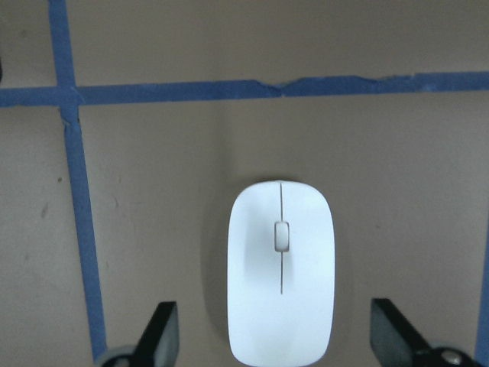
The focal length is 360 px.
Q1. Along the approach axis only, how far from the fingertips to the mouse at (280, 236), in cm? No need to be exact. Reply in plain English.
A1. Roughly 4 cm ahead of the tips.

